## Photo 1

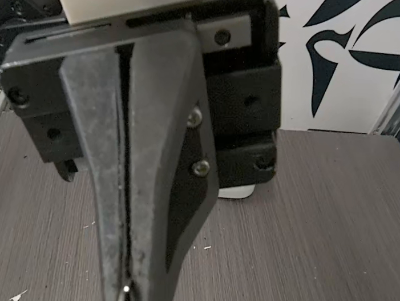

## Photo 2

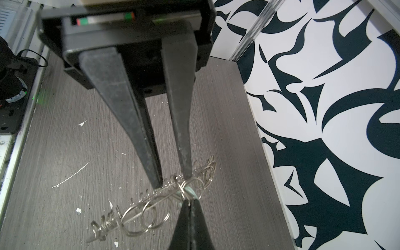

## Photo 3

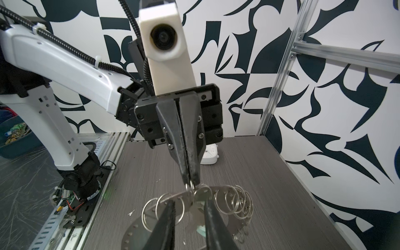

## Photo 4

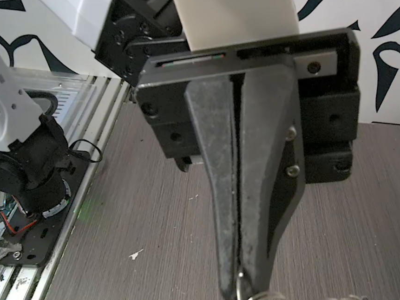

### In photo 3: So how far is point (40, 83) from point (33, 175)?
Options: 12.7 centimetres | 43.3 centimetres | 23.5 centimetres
43.3 centimetres

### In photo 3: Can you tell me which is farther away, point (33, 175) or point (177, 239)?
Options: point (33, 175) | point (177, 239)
point (33, 175)

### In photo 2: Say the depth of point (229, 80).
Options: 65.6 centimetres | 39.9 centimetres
65.6 centimetres

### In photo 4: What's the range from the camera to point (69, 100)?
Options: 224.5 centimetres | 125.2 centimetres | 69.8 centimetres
69.8 centimetres

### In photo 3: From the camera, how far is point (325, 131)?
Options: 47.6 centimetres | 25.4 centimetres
47.6 centimetres

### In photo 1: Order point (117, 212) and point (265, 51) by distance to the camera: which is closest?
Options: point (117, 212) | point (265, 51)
point (117, 212)

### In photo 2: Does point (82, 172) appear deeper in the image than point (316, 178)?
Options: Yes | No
No

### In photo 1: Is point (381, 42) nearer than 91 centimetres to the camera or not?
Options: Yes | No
Yes

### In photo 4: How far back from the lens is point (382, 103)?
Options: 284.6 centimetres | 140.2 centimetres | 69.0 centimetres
69.0 centimetres

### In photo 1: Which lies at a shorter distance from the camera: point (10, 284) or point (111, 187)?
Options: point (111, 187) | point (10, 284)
point (111, 187)

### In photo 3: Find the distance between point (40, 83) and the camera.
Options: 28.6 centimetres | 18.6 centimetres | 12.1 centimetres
28.6 centimetres

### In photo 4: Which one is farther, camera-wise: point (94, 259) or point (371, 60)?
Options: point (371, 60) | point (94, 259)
point (371, 60)

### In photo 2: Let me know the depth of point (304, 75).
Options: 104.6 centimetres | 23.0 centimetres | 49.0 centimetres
49.0 centimetres

